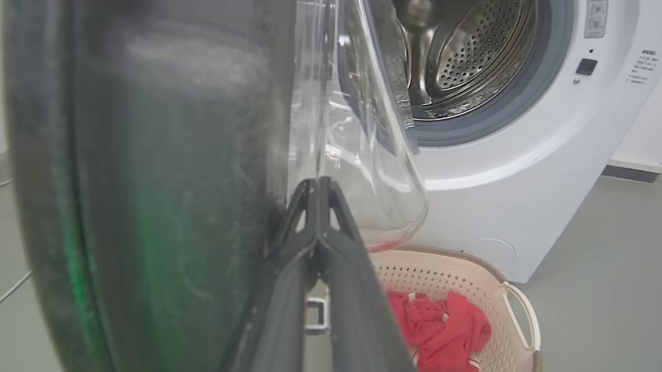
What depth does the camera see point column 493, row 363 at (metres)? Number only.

0.552

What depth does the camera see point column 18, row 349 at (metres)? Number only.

0.548

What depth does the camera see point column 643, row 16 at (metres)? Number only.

0.408

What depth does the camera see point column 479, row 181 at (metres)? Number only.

0.593

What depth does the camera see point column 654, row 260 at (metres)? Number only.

0.866

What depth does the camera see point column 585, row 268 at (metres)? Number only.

0.826

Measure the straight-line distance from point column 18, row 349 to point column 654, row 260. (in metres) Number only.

1.415

